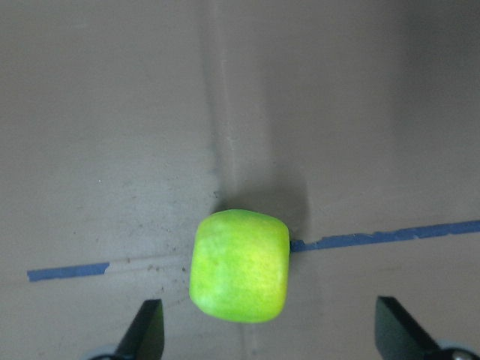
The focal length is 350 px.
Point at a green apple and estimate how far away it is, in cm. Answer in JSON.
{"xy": [238, 274], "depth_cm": 22.5}
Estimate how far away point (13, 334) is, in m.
0.31
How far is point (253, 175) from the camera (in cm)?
28.3
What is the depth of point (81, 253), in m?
0.30
